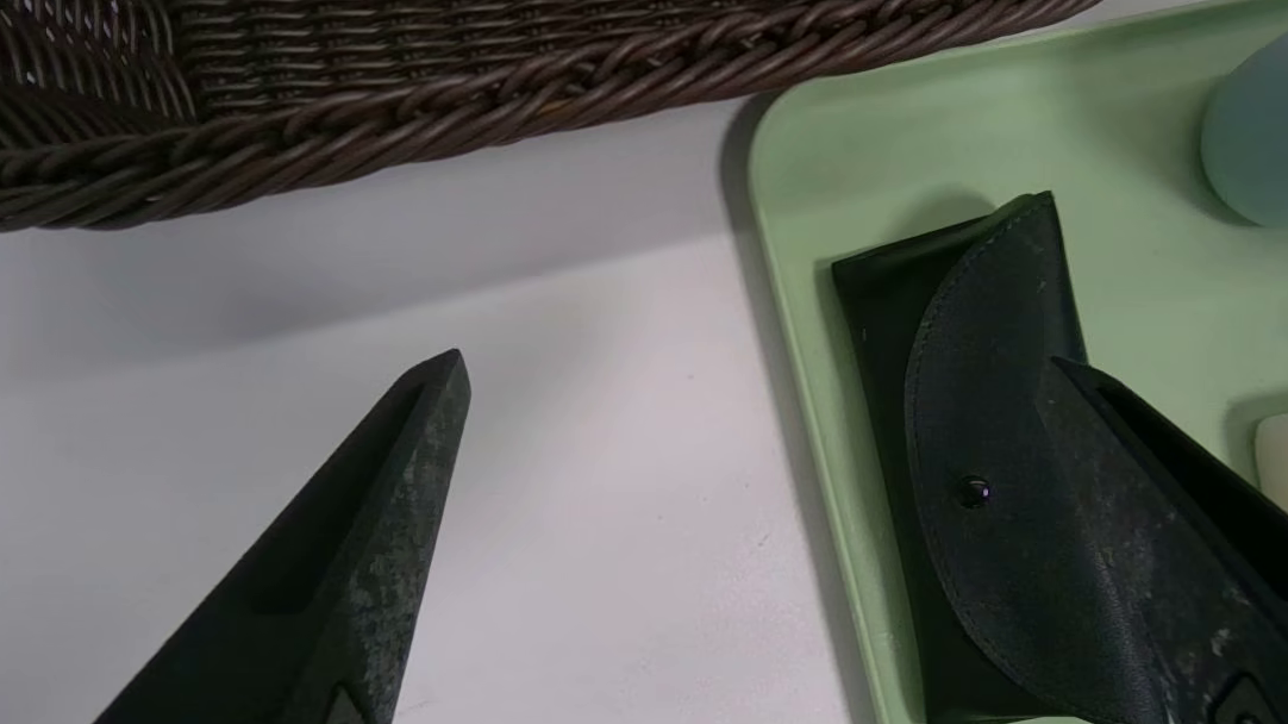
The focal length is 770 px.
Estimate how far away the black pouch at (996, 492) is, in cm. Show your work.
True span ≈ 15.8 cm
Opposite edges: (940, 230), (1045, 714)
Span in pixels = √((1045 − 940)² + (714 − 230)²) = 495 px
Depth = focal length × true span / span in pixels = 770 × 15.8 / 495 = 24.6 cm
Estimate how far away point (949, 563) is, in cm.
23.7
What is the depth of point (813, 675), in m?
0.262
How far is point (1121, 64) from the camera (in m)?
0.285
